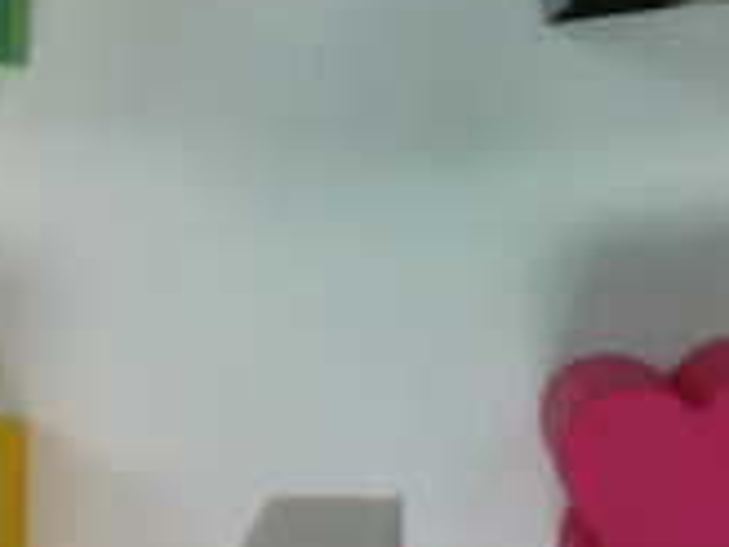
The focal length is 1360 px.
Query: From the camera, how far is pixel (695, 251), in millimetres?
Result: 202
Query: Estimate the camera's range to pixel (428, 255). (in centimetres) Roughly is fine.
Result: 20
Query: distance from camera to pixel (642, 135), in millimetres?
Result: 200
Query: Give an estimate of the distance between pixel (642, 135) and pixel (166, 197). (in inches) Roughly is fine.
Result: 3
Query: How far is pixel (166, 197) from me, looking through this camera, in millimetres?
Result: 205
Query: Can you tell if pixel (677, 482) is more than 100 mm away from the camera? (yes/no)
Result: yes
